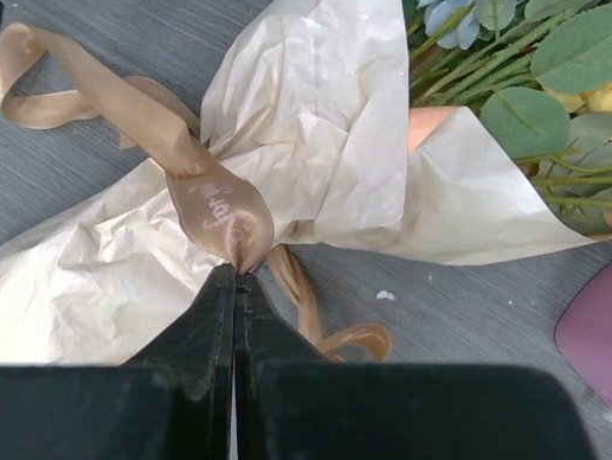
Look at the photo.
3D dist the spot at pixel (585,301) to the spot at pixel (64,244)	27 cm.
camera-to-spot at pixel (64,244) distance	25 cm.
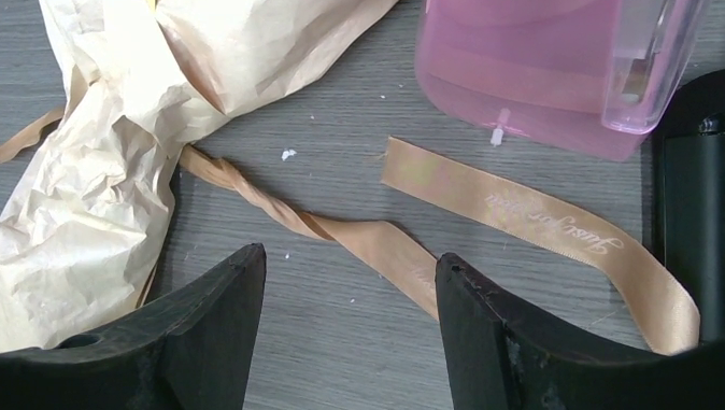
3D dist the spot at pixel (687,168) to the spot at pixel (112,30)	27 cm.
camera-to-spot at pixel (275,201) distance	28 cm.
